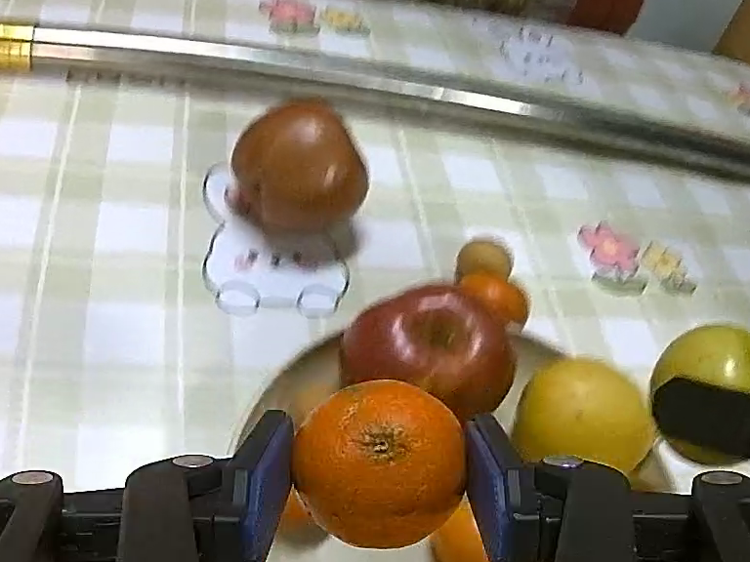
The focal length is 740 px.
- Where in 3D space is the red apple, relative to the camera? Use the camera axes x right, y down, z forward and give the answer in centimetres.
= 2.0, 3.3, 27.7
